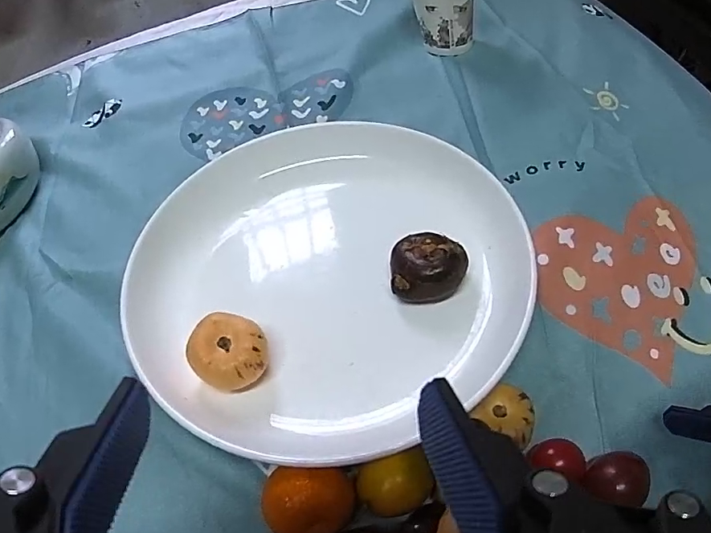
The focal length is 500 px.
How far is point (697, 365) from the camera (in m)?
0.23
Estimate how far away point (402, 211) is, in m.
0.34
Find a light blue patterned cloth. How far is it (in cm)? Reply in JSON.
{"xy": [644, 197], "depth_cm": 30.3}
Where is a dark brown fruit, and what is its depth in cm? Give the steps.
Position in the image: (429, 267)
Edge pixels: (429, 231), (429, 303)
Size in the image = 303 - 231 = 72 px
Real size: about 4.3 cm
Depth = focal length * real size / size in the image = 500 * 4.3 / 72 = 29.9 cm
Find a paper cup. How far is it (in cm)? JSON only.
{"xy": [439, 8], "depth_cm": 41.2}
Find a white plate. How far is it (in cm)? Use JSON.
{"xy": [331, 197], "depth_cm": 35.6}
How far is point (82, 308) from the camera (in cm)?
34.0
